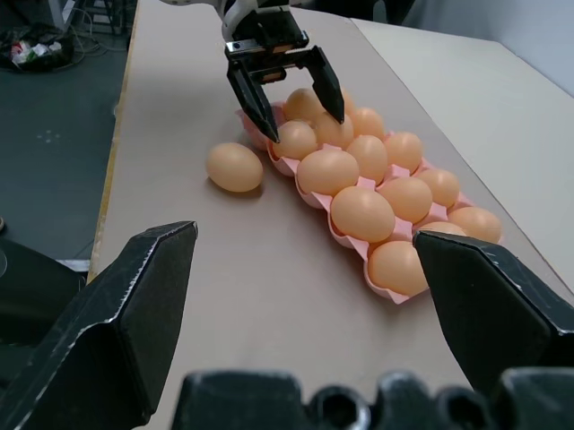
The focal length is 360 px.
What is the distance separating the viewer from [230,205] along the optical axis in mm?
290

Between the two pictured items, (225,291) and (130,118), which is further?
(130,118)

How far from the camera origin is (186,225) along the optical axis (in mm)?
94

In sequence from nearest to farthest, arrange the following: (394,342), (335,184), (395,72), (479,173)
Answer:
(394,342) < (335,184) < (479,173) < (395,72)

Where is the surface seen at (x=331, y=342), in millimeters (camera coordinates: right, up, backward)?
(31, -82, -225)

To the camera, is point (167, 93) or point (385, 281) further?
point (167, 93)

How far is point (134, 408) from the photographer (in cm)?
6.5

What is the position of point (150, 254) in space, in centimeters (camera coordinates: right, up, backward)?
(-2.6, -0.8, -7.0)

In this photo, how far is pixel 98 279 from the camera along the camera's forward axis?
6.5cm

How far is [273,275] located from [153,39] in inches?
15.35

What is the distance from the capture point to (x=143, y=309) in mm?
64

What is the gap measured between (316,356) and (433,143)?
313 mm

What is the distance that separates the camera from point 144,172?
29.5cm

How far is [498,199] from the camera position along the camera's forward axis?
371 millimetres

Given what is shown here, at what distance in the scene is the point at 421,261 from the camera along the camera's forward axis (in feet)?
0.330

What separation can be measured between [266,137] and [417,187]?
131mm

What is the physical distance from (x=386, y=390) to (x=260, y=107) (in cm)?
26.0

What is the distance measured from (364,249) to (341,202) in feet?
0.126

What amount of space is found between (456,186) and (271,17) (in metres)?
0.213

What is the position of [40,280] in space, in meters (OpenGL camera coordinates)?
(-0.263, -0.073, -0.380)

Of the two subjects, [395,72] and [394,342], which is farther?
[395,72]

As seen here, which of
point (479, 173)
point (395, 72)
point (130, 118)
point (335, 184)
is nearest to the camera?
point (335, 184)

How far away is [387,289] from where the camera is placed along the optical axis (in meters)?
0.235
